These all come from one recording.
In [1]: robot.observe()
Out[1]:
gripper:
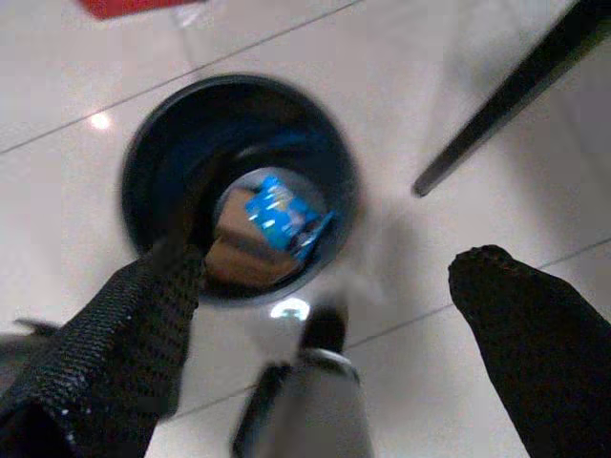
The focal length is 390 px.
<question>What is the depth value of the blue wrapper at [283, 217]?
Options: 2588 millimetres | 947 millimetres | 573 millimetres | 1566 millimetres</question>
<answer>573 millimetres</answer>
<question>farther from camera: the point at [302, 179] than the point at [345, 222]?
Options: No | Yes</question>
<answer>Yes</answer>
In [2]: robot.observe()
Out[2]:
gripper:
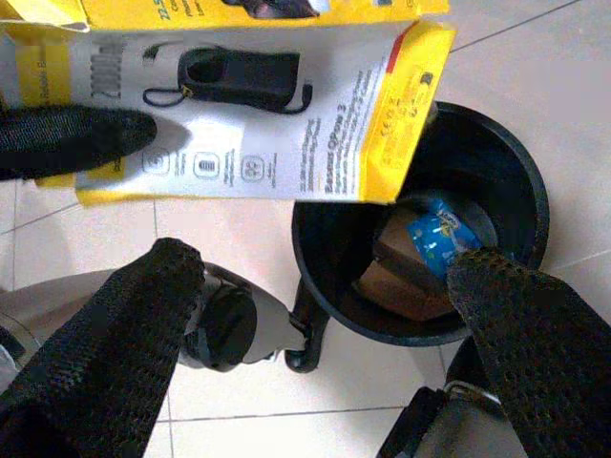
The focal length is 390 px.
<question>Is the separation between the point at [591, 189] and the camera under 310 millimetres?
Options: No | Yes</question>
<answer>No</answer>
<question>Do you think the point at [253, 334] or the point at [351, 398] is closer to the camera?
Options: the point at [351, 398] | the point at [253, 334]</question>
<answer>the point at [253, 334]</answer>
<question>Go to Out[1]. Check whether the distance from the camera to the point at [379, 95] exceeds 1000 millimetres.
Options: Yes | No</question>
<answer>No</answer>
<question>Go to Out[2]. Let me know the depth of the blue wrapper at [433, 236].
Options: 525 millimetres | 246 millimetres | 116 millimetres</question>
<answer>525 millimetres</answer>
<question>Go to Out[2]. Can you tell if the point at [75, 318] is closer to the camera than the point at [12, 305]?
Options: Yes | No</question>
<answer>Yes</answer>
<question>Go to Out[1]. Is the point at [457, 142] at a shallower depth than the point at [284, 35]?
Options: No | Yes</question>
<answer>Yes</answer>
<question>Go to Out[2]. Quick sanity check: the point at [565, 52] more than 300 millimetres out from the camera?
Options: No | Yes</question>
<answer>Yes</answer>
